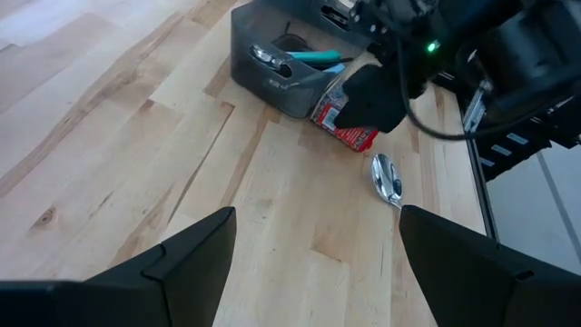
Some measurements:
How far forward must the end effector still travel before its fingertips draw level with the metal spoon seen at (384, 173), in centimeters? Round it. around 24 cm
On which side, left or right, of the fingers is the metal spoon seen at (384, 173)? right
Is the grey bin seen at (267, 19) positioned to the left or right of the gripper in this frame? left
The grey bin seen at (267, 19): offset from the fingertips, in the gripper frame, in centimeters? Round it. left by 5 cm, then up by 11 cm, then forward by 39 cm
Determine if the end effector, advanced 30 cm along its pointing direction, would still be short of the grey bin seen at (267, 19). yes
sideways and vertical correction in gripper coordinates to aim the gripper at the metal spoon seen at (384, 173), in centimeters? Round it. right by 10 cm, then down by 8 cm
